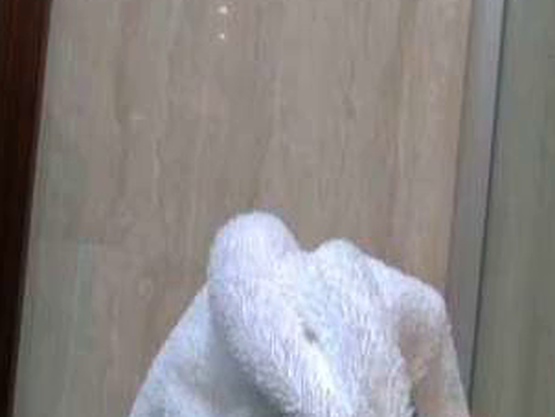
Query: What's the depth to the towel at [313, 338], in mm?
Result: It's 191 mm away.
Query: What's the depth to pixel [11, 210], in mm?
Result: It's 665 mm away.
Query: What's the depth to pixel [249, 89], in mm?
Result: It's 711 mm away.
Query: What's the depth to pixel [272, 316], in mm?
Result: It's 197 mm away.
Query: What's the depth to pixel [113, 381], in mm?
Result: It's 693 mm away.
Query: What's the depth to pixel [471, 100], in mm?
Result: It's 711 mm away.
